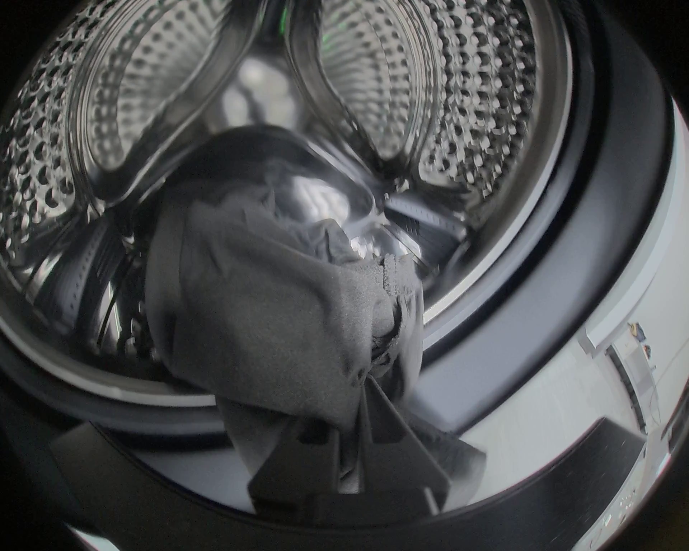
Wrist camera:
### From the camera, how far is the spot at column 362, row 196 (cm)? No need to be exact. Number only.
30

### From the camera, how far is the spot at column 375, row 238 (cm)? No need to be exact. Number only.
33

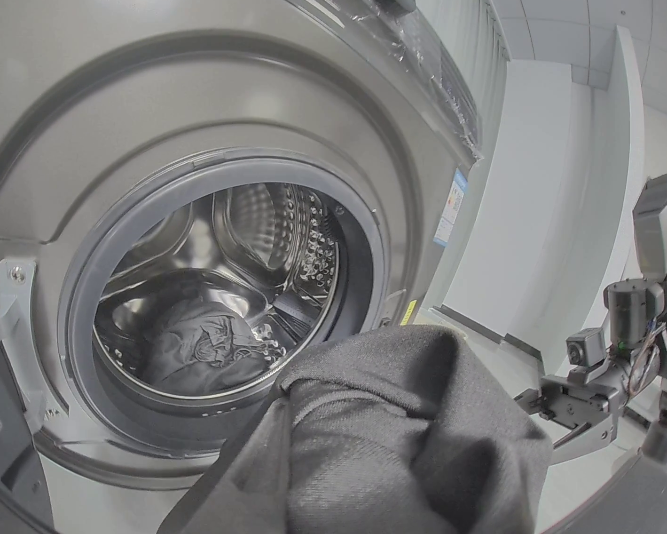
### From the camera, how far is the spot at column 306, row 135 (cm)? No need to be exact. Number only.
16

### From the camera, how far is the spot at column 202, row 93 (cm)? No need to be exact. Number only.
11

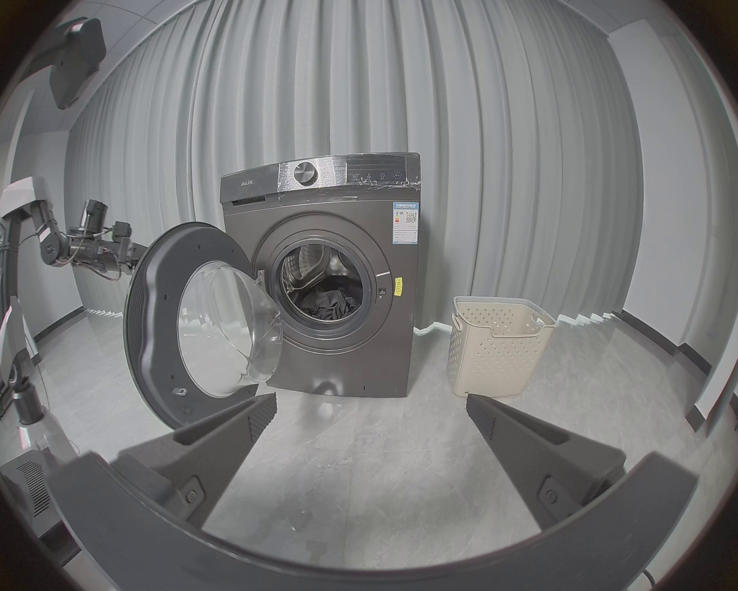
### From the camera, how far is the spot at column 453, row 112 (cm)? No need to be exact. Number only.
78

### From the camera, how far is the spot at column 541, row 232 (cm)? No need to be exact. Number only.
99

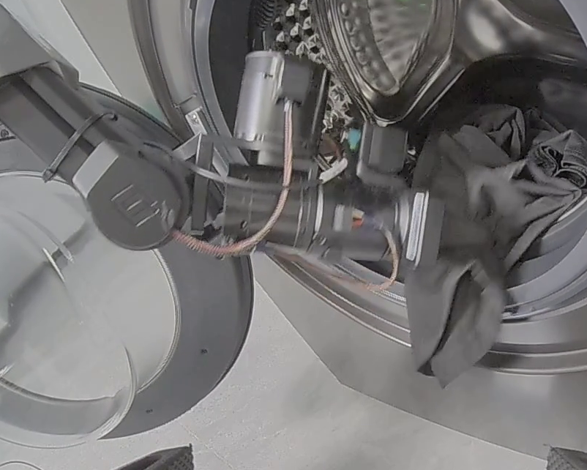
### From the camera, how far is the spot at column 97, row 23 (cm)? No need to be exact. Number only.
34

### From the camera, how far is the spot at column 181, row 356 (cm)? No need to be exact. Number only.
44

